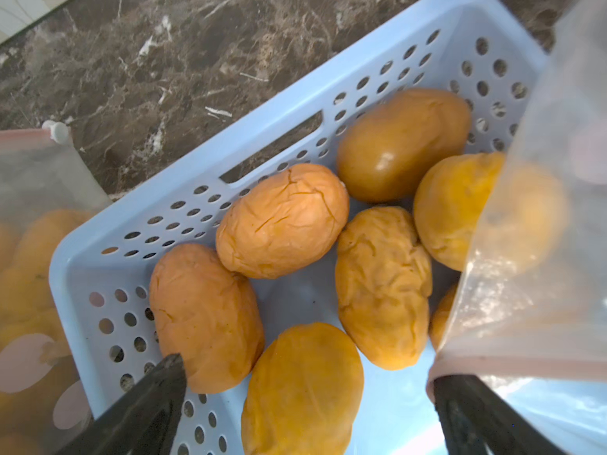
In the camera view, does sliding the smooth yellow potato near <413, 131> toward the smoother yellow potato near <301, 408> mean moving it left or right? Left
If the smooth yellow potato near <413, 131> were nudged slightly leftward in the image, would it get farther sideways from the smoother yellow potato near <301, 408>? No
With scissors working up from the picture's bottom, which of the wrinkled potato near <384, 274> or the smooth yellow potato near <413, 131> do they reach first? The wrinkled potato
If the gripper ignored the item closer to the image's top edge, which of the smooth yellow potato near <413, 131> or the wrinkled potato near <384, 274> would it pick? The wrinkled potato
